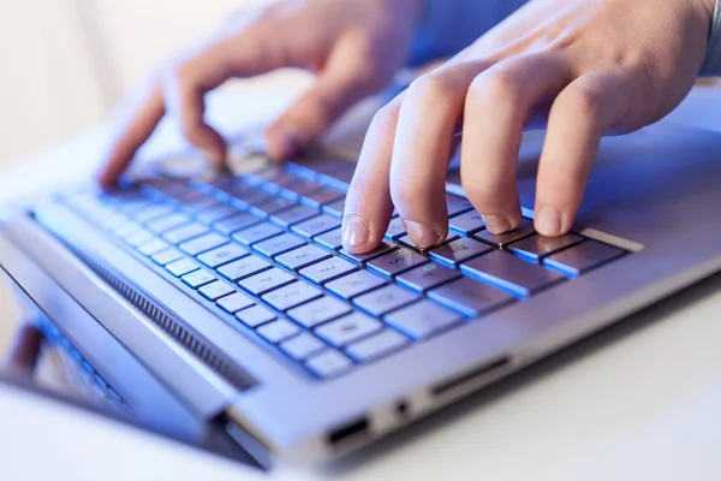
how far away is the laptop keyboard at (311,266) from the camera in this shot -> Somewhere near 17.6 in.
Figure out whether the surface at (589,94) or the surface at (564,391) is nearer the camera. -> I'd say the surface at (564,391).
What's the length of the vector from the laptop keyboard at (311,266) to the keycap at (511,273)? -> My estimate is 3.2 in.
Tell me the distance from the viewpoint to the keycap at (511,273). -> Somewhere near 16.2 in.
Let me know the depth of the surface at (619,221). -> Roughly 17.5 in from the viewpoint.
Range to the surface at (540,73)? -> The camera is 17.9 in from the surface at (540,73).
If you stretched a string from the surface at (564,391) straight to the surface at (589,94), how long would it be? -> Around 5.0 in.
